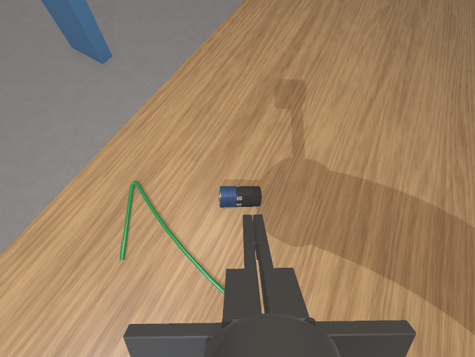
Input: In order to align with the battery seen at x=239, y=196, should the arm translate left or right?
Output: left
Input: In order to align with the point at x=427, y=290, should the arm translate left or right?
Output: right
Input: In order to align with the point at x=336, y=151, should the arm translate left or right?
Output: right
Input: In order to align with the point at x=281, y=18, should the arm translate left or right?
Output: right
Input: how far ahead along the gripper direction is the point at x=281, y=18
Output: roughly 35.0 cm
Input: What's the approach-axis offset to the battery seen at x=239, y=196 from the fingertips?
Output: roughly 5.7 cm
